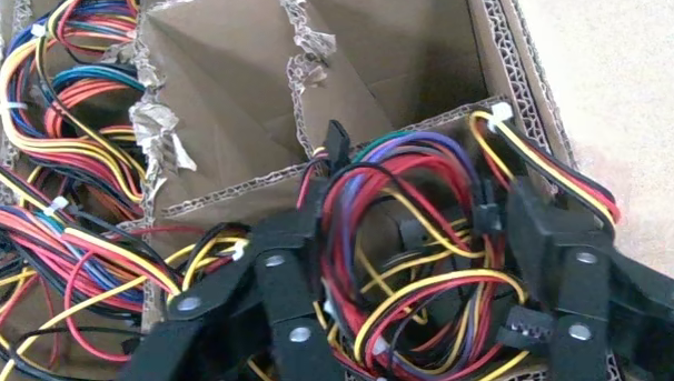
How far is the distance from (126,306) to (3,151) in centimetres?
11.8

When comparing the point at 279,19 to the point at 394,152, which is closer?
the point at 394,152

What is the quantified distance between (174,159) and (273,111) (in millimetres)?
103

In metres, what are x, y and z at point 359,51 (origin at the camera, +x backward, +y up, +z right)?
(-0.277, 0.080, 0.014)

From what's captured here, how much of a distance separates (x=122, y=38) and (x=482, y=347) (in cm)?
22.0

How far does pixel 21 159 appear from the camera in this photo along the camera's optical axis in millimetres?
261

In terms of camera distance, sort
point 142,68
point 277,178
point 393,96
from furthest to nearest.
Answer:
point 393,96
point 142,68
point 277,178

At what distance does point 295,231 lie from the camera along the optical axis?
135 millimetres

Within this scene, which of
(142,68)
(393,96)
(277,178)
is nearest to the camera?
(277,178)

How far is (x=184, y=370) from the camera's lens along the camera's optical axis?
9.4 cm

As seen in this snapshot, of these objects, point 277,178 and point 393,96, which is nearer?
point 277,178

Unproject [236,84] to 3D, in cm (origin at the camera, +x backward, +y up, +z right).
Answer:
(-29.9, 6.4, -6.0)

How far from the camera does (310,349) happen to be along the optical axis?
0.094 meters

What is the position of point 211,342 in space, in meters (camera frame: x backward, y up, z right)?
(-0.108, -0.033, -0.026)

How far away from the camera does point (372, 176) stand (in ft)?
0.515

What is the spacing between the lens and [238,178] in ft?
0.937

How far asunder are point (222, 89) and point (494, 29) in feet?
0.584

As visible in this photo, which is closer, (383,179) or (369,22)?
(383,179)

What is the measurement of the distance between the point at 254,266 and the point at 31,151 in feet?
0.606

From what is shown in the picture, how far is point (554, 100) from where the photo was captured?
0.481ft

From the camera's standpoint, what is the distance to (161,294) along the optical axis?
0.202 metres

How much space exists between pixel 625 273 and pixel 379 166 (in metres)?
0.078

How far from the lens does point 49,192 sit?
26.5 cm
